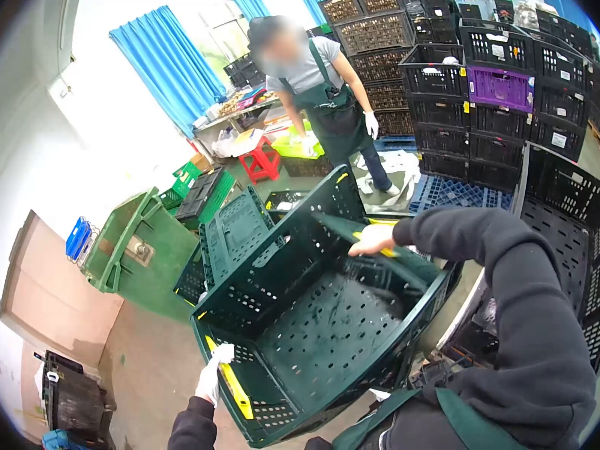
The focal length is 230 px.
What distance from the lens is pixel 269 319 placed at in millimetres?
710

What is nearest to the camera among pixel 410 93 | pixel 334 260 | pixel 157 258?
pixel 334 260

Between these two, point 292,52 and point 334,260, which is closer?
point 334,260

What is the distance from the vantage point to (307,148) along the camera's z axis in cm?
127.0

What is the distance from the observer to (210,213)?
5.984 ft

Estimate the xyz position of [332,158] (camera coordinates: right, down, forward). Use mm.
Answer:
(205, -431, 1430)

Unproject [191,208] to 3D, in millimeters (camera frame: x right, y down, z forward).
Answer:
(-885, -131, 1727)

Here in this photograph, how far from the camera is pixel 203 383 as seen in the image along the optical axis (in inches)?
13.87

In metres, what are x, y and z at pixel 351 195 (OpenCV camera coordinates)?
(0.151, -0.088, 0.666)

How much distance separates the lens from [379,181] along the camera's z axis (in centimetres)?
153.0

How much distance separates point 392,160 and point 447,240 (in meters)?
1.703

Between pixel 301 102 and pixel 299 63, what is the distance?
0.709 feet

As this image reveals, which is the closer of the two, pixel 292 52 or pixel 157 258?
pixel 292 52

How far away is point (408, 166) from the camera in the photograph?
1674 millimetres

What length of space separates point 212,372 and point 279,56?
1.297 meters

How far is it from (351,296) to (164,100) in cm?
316.2

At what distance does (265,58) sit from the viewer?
38.46 inches

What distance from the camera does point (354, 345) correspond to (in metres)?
0.567

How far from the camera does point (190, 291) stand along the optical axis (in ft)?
3.762

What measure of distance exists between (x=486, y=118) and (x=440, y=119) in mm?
292

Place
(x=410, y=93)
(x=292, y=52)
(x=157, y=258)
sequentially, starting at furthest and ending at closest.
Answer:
(x=157, y=258)
(x=410, y=93)
(x=292, y=52)

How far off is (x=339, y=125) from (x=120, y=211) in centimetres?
181.6
